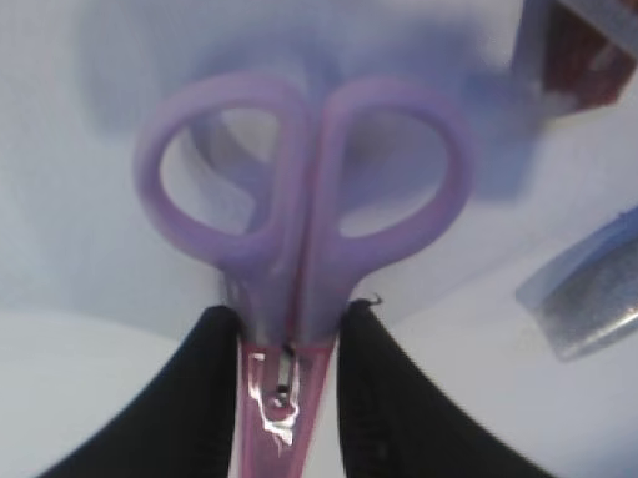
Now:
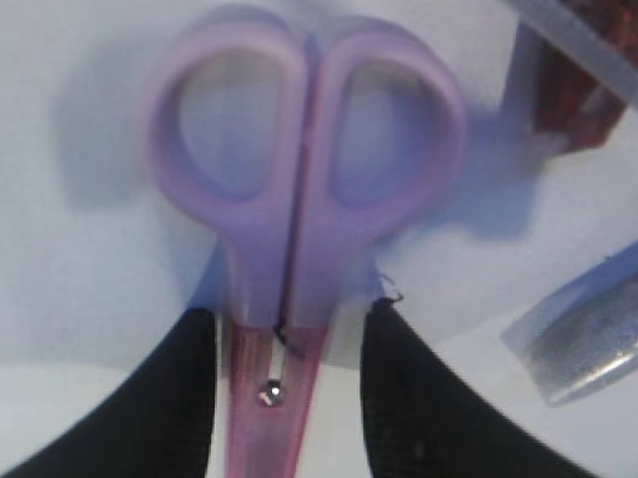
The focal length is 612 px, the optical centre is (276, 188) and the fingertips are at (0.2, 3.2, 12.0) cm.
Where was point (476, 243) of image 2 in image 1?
[486, 206]
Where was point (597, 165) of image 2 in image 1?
[609, 122]
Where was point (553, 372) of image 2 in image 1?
[565, 328]
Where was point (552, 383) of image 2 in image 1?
[564, 339]
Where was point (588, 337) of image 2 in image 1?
[600, 294]
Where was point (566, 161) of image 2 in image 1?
[576, 119]
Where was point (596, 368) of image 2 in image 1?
[607, 324]
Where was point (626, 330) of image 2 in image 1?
[637, 286]
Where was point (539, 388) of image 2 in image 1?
[551, 344]
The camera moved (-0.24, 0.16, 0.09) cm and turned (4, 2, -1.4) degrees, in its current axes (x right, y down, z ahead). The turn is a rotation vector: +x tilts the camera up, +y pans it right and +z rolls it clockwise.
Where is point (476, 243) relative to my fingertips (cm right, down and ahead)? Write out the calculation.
Same point in image 1: (486, 206)
Lens distortion: small
With the camera's turn undone = (486, 206) rotated by (-4, -2, 1.4) degrees = (462, 253)
Disparity in x = 462 - 476 = -14 px
Pixels from centre = 462 - 276 = 186 px
Depth = (focal length × move right - pixels from centre × move ahead) / disparity = (612 × (-0.24) - 186 × 0.09) / (-14) = (-146.88 - 16.74) / (-14) = -163.62 / (-14) = 11.7 cm
Right of the camera = (x - centre x) × depth / focal length = (476 - 276) × 11.7 / 612 = 3.8 cm
Down from the camera = (y - centre y) × depth / focal length = (243 - 188) × 11.7 / 612 = 1.1 cm
Offset = (right, down, depth) - fingertips = (3.8, 1.1, 11.7) - (0.2, 3.2, 12.0) = (3.6, -2.1, -0.3) cm
Between the fingers? no
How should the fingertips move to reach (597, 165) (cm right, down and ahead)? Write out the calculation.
Same point in image 1: (609, 122)
Lens distortion: small
With the camera's turn undone = (609, 122) rotated by (-4, -2, 1.4) degrees = (581, 173)
Disparity in x = 581 - 597 = -16 px
Pixels from centre = 581 - 276 = 305 px
Depth = (focal length × move right - pixels from centre × move ahead) / disparity = (612 × (-0.24) - 305 × 0.09) / (-16) = (-146.88 - 27.45) / (-16) = -174.33 / (-16) = 10.9 cm
Right of the camera = (x - centre x) × depth / focal length = (597 - 276) × 10.9 / 612 = 5.7 cm
Down from the camera = (y - centre y) × depth / focal length = (165 - 188) × 10.9 / 612 = -0.4 cm
Offset = (right, down, depth) - fingertips = (5.7, -0.4, 10.9) - (0.2, 3.2, 12.0) = (5.5, -3.6, -1.1) cm
Between the fingers? no
